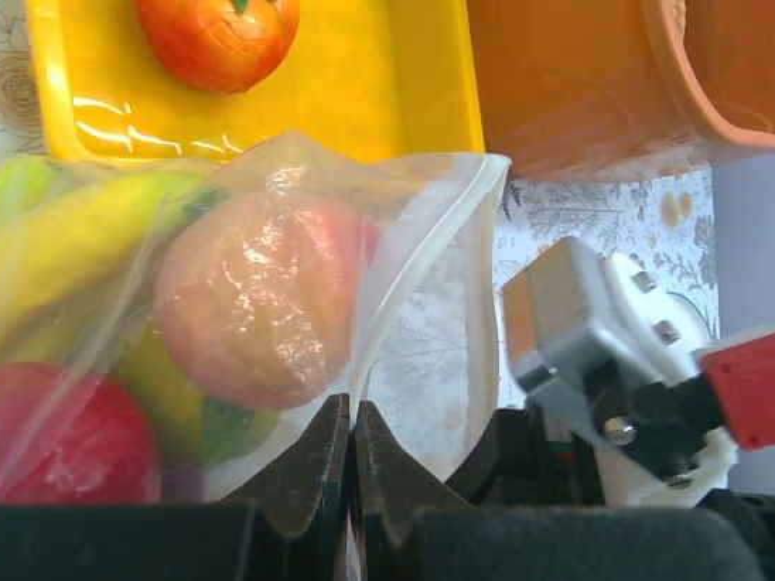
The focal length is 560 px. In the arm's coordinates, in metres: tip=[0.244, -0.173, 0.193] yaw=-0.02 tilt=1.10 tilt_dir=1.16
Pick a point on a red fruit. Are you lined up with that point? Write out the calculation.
Red fruit: at (23, 434)
Going straight down, the gripper lands at: (293, 409)
Gap right in the image: about -0.068 m
Gap up in the image: about -0.009 m
Image right, in the arm's axes = (cos(yaw), sin(yaw)) = (cos(-0.02), sin(-0.02)) = (1.000, -0.020)
Image up, in the arm's axes = (-sin(yaw), cos(yaw)) = (0.020, 1.000)
Move = gap right * image right + gap up * image up = -0.068 * (1.000, -0.020) + (-0.009) * (0.020, 1.000) = (-0.068, -0.008) m
New position = tip + move = (0.244, -0.173) + (-0.068, -0.008) = (0.176, -0.181) m
Length of the move = sqrt((-0.068)^2 + (-0.008)^2) = 0.068 m
Lined up (within 0.02 m)? 0.068 >= 0.02, so no
